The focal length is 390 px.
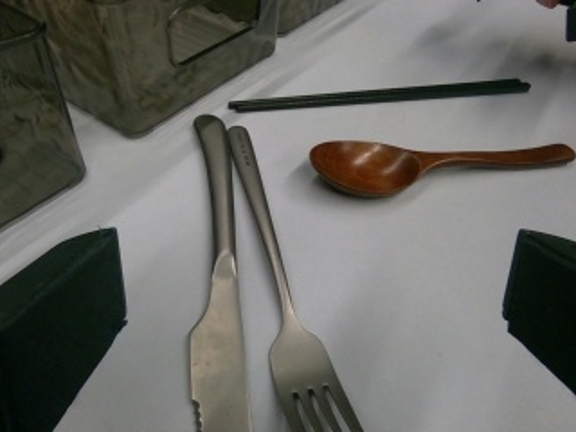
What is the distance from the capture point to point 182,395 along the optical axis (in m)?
0.141

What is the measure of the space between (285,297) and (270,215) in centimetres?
4.7

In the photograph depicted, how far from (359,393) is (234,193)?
0.114 meters

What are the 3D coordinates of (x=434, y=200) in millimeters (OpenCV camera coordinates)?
(83, -9, 224)

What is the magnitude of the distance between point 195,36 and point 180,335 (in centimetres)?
24.6

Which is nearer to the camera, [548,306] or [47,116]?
[548,306]

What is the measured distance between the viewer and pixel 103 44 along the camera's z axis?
188 millimetres

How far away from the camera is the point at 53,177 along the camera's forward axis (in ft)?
0.607

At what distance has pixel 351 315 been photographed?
171 millimetres

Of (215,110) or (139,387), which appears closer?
(139,387)

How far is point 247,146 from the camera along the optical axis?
0.228 meters

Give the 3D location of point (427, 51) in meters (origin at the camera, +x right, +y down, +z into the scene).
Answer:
(0.122, -0.144, 0.343)

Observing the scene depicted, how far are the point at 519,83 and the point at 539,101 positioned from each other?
0.022 metres

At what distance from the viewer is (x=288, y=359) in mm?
153

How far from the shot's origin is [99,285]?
0.077 meters

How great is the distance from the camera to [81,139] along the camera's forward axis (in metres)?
0.222

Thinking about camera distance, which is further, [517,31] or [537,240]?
[517,31]

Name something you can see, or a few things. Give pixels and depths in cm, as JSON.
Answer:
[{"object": "metal knife", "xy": [218, 270], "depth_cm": 17.4}]
